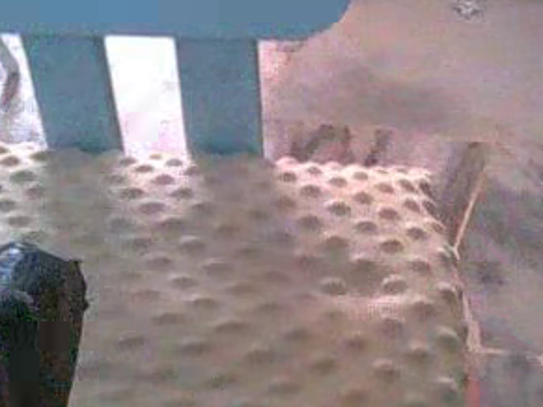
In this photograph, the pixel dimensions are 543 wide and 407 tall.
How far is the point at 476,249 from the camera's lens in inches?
33.43

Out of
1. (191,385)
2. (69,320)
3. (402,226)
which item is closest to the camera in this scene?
(69,320)

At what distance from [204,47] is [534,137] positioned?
644 mm

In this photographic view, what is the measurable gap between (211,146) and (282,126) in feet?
1.770

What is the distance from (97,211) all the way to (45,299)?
0.317 metres

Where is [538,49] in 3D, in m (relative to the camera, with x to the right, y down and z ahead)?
(0.368, -0.212, 1.045)

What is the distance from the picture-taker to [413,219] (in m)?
0.397

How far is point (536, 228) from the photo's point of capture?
2.826 ft

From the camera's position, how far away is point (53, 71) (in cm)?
43.8

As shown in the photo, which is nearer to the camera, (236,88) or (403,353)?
(403,353)

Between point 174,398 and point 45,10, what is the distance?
0.737ft

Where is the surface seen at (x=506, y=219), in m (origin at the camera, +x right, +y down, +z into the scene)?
(0.272, 0.019, 0.873)

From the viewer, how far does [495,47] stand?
1.054 m

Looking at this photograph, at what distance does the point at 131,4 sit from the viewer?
40.3cm

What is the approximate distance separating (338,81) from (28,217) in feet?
2.269

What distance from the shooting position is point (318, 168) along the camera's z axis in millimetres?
432

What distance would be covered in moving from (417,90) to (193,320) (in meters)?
0.739

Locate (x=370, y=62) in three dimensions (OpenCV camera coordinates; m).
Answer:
(0.137, -0.194, 1.052)

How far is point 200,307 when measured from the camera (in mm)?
344

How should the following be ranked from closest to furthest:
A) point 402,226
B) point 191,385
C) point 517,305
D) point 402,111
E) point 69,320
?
point 69,320 → point 191,385 → point 402,226 → point 517,305 → point 402,111

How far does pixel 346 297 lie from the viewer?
35.4 cm

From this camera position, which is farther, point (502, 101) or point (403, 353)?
point (502, 101)

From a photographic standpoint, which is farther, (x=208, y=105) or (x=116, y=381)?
(x=208, y=105)
